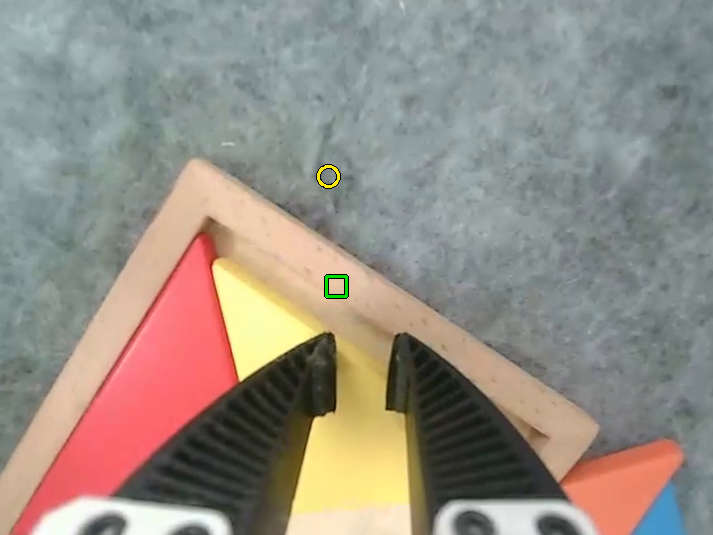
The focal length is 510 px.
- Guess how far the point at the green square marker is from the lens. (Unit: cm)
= 12.2
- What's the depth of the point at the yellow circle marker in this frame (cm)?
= 12.7
